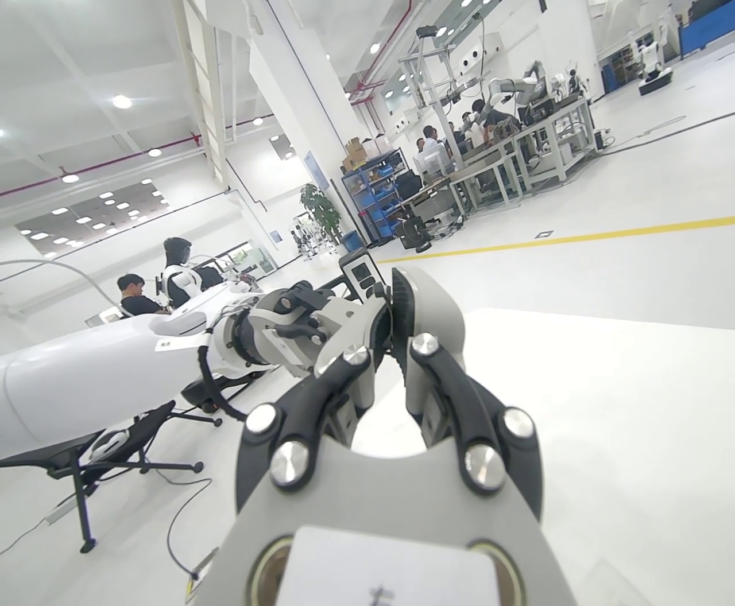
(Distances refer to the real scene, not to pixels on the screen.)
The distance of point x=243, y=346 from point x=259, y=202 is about 664 cm.
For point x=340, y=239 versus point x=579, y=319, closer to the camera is point x=579, y=319.
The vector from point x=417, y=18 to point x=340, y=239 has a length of 479 cm.
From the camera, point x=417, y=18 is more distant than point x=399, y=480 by 520 cm.
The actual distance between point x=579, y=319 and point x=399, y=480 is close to 43 cm.
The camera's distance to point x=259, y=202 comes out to 589 cm.
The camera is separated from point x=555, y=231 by 226 cm.
